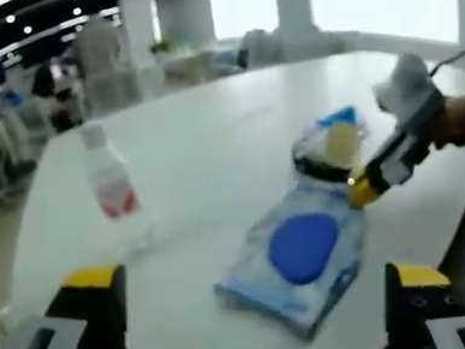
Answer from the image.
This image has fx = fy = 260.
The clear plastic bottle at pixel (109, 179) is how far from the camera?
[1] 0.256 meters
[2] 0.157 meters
[1]
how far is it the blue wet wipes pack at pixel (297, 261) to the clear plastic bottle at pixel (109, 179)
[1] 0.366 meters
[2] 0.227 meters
[2]
